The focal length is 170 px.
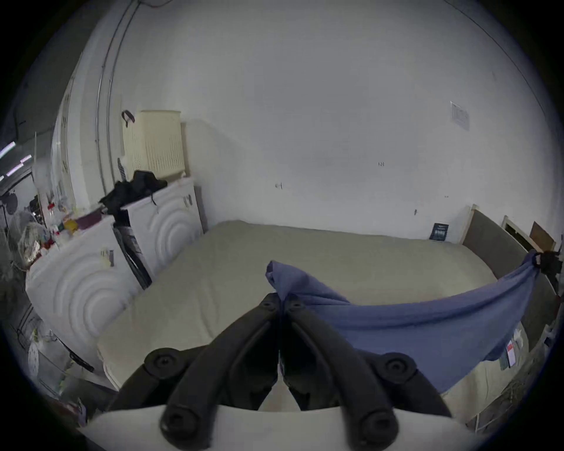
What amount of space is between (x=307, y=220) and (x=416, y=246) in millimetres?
790

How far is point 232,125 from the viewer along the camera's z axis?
933 mm

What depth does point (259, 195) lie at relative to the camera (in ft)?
3.680

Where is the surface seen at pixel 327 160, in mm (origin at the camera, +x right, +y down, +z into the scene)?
(272, -398, 931)

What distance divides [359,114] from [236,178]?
89.8cm

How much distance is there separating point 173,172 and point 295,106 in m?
0.889

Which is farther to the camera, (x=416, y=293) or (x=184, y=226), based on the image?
(x=184, y=226)

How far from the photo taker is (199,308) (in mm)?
519

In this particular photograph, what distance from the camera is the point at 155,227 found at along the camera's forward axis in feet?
2.418

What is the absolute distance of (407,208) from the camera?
935mm

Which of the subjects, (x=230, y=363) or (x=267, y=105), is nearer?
(x=230, y=363)

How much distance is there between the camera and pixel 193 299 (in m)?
0.553

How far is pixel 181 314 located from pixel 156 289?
21.0 cm

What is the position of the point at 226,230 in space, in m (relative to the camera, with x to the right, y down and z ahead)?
(-0.374, 0.026, 1.076)

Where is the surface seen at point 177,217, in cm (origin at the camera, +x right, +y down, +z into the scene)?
(-65.6, -5.3, 91.1)

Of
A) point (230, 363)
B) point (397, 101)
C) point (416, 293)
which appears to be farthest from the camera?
point (397, 101)

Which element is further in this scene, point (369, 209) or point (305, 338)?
point (369, 209)

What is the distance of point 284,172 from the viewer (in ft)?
3.344

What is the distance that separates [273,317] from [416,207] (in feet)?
4.165

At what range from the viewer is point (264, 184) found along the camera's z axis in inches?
42.54

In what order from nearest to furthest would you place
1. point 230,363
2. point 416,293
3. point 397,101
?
point 230,363
point 416,293
point 397,101

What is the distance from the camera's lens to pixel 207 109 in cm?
90.0

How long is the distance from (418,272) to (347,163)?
742 millimetres
